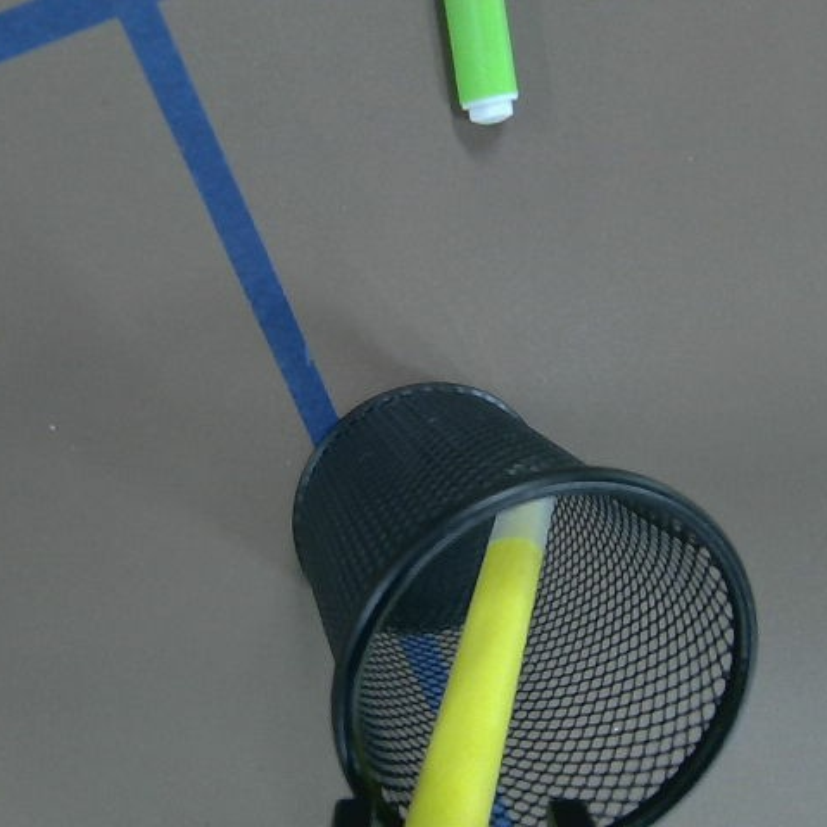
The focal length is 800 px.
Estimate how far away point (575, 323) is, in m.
0.245
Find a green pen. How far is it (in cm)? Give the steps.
Position in the image: (470, 59)
Edges: (454, 63), (511, 55)
Apparent span = sqrt((511 - 454)**2 + (63 - 55)**2) = 58 px
Real span ~ 1.5 cm
Depth = focal length * real span / apparent span = 800 * 1.5 / 58 = 20.7 cm
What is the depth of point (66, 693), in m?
0.236
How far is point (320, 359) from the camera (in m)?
0.229
